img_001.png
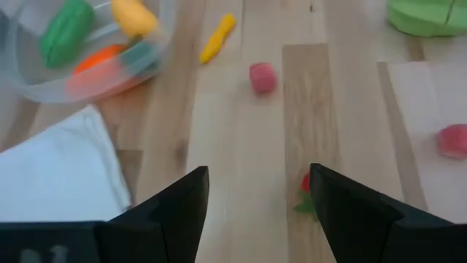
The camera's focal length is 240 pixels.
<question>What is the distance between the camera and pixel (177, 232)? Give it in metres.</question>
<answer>0.068</answer>
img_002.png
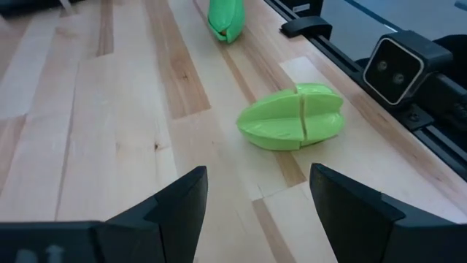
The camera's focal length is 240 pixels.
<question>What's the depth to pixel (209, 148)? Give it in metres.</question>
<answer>0.200</answer>
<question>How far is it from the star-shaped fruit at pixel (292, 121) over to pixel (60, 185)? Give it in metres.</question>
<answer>0.188</answer>
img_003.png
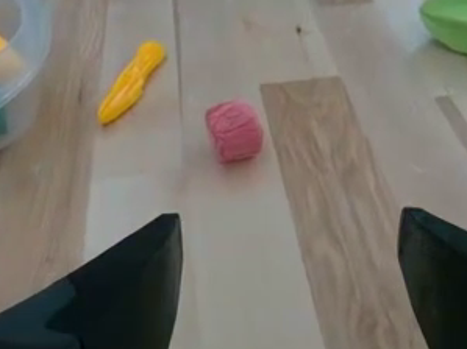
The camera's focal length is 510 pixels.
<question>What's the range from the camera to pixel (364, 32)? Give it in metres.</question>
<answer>0.314</answer>
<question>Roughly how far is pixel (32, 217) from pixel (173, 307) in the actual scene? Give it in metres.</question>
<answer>0.150</answer>
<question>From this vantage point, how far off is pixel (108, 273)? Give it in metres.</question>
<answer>0.077</answer>
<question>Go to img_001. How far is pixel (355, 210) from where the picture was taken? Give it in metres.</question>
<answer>0.071</answer>
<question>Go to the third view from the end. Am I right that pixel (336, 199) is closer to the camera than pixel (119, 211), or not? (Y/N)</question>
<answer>Y</answer>
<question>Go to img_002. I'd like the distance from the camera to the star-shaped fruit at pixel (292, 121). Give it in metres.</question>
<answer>0.171</answer>
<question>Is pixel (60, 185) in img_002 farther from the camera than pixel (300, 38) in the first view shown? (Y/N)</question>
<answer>N</answer>
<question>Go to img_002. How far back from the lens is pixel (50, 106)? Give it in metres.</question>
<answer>0.249</answer>
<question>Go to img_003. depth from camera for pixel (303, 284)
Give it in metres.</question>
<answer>0.204</answer>
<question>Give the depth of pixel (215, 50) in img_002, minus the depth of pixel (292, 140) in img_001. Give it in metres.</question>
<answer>0.080</answer>
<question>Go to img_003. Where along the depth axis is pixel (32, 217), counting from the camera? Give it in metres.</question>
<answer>0.228</answer>
